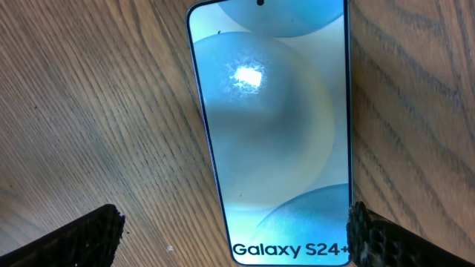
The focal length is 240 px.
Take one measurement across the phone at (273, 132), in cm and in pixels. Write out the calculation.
Actual size ≈ 7.4 cm
Edges: (207, 134), (350, 131)
Size in the image = √((350 - 207)² + (134 - 131)²) = 143 px
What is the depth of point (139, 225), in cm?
17.0
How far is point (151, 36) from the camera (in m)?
0.130
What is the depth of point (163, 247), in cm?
17.3
